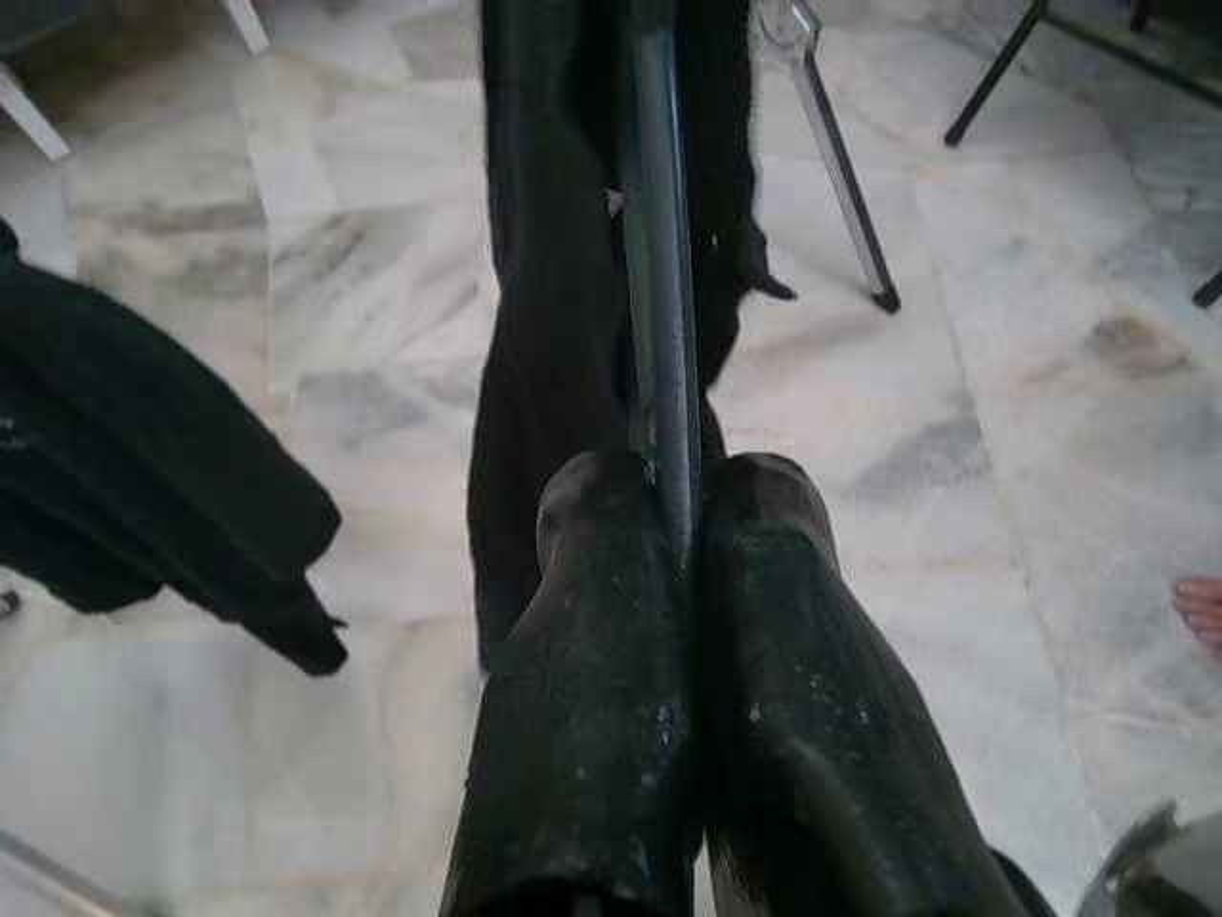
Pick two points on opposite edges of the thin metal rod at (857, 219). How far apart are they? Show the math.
Physical size ≈ 33.4 cm
Opposite edges: (802, 56), (888, 311)
Size in the image = √((888 − 802)² + (311 − 56)²) = 269 px
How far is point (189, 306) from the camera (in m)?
1.098
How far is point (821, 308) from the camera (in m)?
1.011
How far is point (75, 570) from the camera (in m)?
0.538
